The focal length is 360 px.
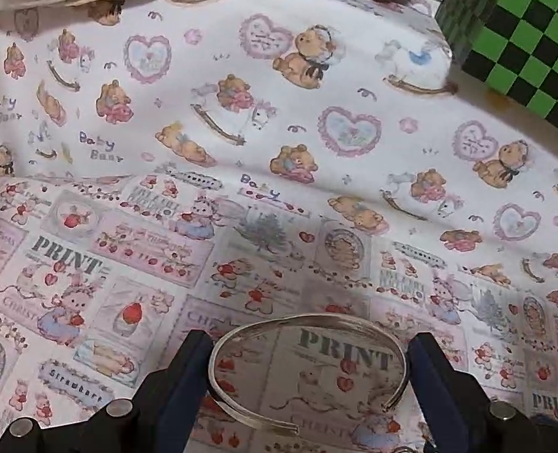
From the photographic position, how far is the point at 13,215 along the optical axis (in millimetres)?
203

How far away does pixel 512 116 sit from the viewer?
16.7cm

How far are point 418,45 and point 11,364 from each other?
272mm

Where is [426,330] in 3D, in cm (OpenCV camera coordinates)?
(9.2, 6.5, 20.7)

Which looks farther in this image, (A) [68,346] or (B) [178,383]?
(A) [68,346]

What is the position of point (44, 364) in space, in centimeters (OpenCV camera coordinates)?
(-12.2, 6.8, 14.7)

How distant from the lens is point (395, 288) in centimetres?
22.3

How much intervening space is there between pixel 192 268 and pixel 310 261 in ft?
0.24

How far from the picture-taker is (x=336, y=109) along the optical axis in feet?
0.64

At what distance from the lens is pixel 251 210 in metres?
0.25

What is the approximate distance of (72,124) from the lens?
0.788 ft

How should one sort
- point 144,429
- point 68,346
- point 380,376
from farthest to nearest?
point 380,376, point 68,346, point 144,429

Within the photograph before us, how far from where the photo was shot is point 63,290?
0.18 meters

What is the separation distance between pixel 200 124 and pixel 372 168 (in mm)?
114

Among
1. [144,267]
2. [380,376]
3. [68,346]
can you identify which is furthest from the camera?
[144,267]

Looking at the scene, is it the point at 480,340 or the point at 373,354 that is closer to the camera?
the point at 373,354

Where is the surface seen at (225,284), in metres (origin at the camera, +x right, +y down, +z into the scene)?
(-0.030, 0.033, 0.201)

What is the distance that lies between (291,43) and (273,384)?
177mm

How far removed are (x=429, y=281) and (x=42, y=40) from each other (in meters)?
0.34

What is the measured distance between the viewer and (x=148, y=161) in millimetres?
259

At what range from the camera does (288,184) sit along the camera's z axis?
246 millimetres

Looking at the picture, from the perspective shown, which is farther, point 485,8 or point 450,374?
point 485,8
